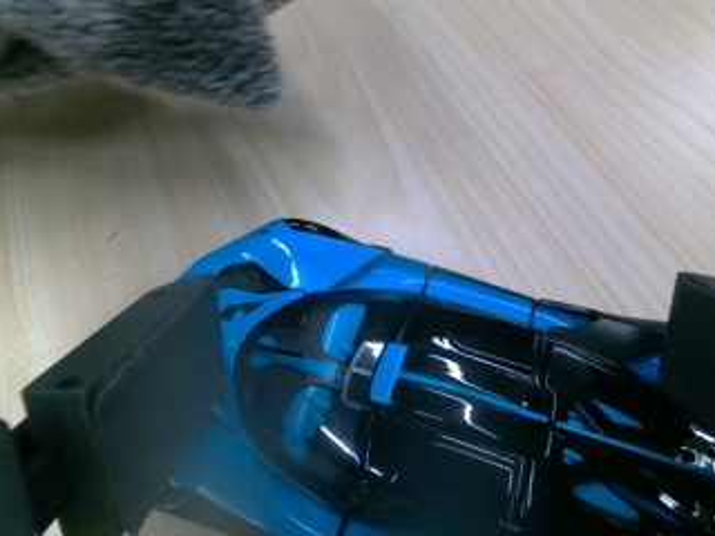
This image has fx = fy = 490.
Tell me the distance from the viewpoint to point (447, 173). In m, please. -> 0.155 m
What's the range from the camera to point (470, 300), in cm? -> 10.4 cm
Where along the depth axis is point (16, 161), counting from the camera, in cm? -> 16.9 cm
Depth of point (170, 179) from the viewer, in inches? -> 6.3 in
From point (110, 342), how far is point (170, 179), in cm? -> 10.5 cm
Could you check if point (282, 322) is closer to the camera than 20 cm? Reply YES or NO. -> YES
